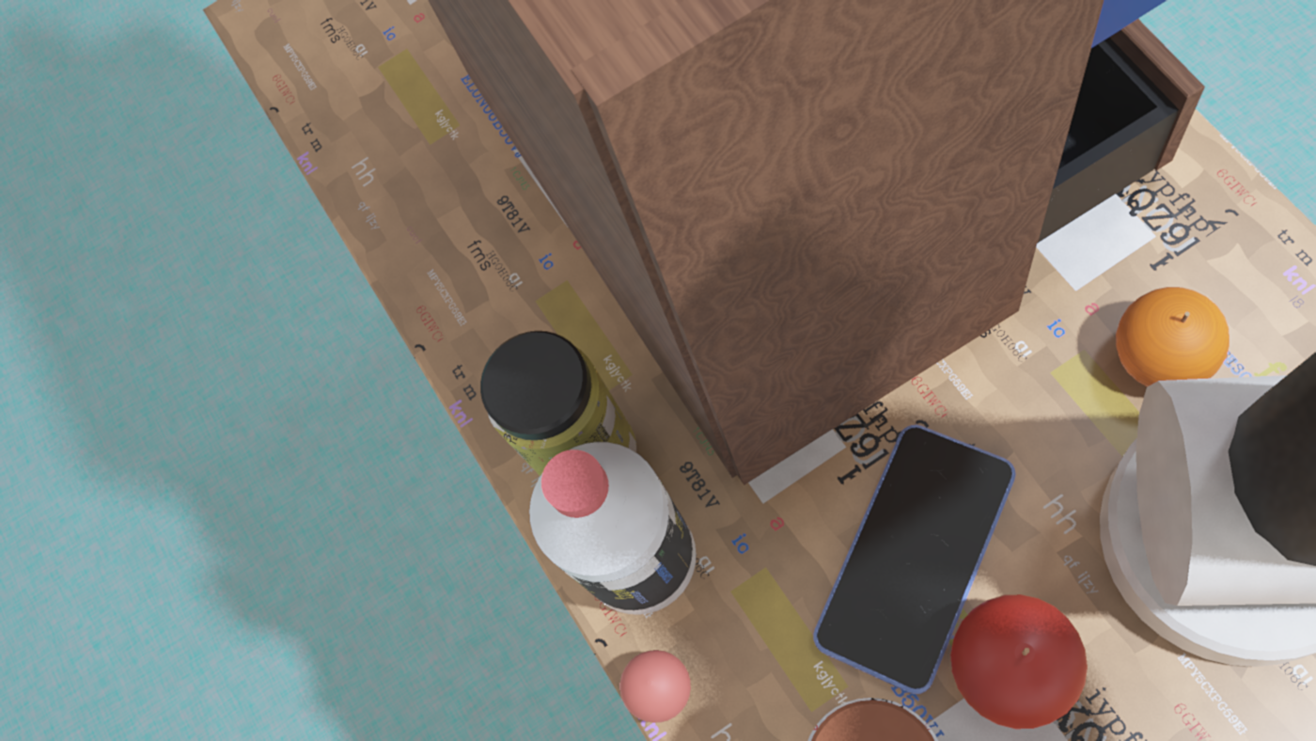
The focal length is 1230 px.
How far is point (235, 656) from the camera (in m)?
1.69
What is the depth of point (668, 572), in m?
0.68
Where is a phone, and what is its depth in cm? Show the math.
Location: (915, 559)
Opposite edges: (866, 673), (961, 441)
Size in pixels = sqrt((961 - 866)^2 + (673 - 441)^2) = 251 px
True size ≈ 14.6 cm
Depth = focal length * true size / size in pixels = 1230 * 14.6 / 251 = 71.5 cm
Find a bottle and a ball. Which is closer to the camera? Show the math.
Bottle: pixel (613, 528), depth ≈ 60.1 cm
Ball: pixel (655, 685), depth ≈ 67.4 cm
Depths: 60.1 < 67.4
Answer: bottle
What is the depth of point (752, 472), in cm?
73.3
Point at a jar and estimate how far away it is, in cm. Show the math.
Location: (549, 399)
Opposite edges: (504, 437), (601, 378)
Size in pixels = sqrt((601 - 504)^2 + (437 - 378)^2) = 114 px
True size ≈ 6.0 cm
Depth = focal length * true size / size in pixels = 1230 * 6.0 / 114 = 64.7 cm
